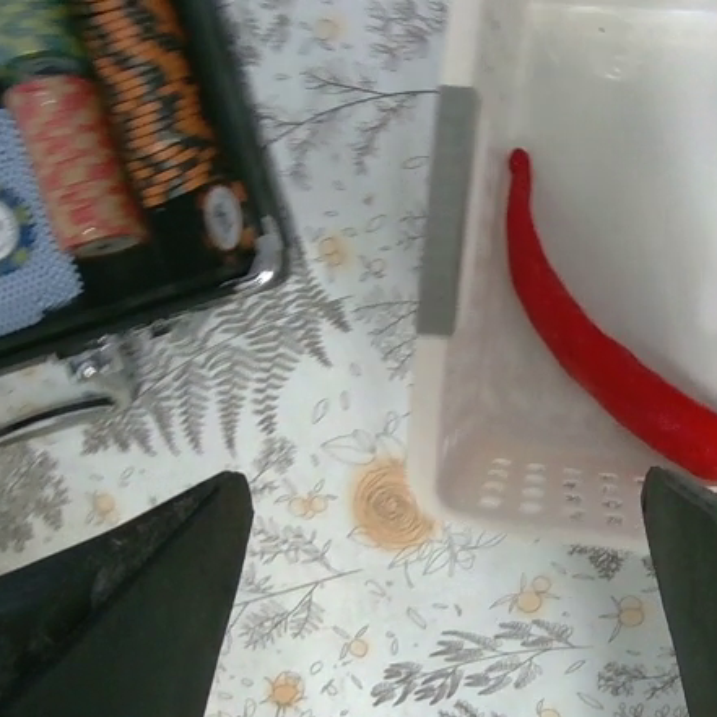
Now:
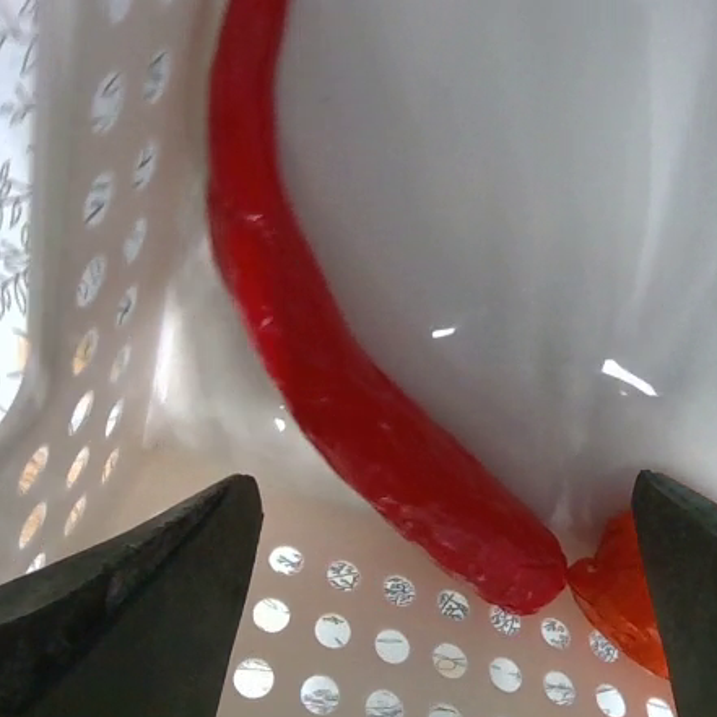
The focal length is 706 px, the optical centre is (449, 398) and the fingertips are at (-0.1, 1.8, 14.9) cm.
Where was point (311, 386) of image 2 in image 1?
[577, 356]
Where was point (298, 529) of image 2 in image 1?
[575, 456]
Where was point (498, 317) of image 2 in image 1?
[655, 301]
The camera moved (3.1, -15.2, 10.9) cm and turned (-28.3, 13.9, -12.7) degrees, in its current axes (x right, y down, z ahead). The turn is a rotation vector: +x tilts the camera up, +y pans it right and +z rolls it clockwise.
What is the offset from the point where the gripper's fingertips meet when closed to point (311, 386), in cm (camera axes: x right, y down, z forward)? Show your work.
Same point in image 1: (577, 356)
Lens distortion: small
Corrected for the turn = (577, 356) rotated by (28.3, -13.9, 12.7) degrees = (459, -16)
Shift in y = -16 − 386 = -402 px
Pixels from centre = -16 − 398 = -414 px
Depth = (focal length × move down − pixels from centre × move ahead) / shift = (706 × (-15.2) − (-414) × 10.9) / (-402) = (-10731.2 − (-4512.6)) / (-402) = -6218.6 / (-402) = 15.5 cm
Right of the camera = (x − centre x) × depth / focal length = (311 − 449) × 15.5 / 706 = -3.0 cm
Down from the camera = (y − centre y) × depth / focal length = (386 − 398) × 15.5 / 706 = -0.3 cm
Offset = (right, down, depth) − fingertips = (-3.0, -0.3, 15.5) − (-0.1, 1.8, 14.9) = (-2.9, -2.1, 0.6) cm
Is that point where the fingertips would close? no
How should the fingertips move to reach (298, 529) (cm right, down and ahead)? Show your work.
Same point in image 1: (575, 456)
Lens distortion: small
Corrected for the turn = (575, 456) rotated by (28.3, -13.9, 12.7) degrees = (428, 102)
Shift in y = 102 − 529 = -427 px
Pixels from centre = 102 − 398 = -296 px
Depth = (focal length × move down − pixels from centre × move ahead) / shift = (706 × (-15.2) − (-296) × 10.9) / (-427) = (-10731.2 − (-3226.4)) / (-427) = -7504.8 / (-427) = 17.6 cm
Right of the camera = (x − centre x) × depth / focal length = (298 − 449) × 17.6 / 706 = -3.8 cm
Down from the camera = (y − centre y) × depth / focal length = (529 − 398) × 17.6 / 706 = 3.3 cm
Offset = (right, down, depth) − fingertips = (-3.8, 3.3, 17.6) − (-0.1, 1.8, 14.9) = (-3.7, 1.5, 2.7) cm
Is that point where the fingertips would close? no
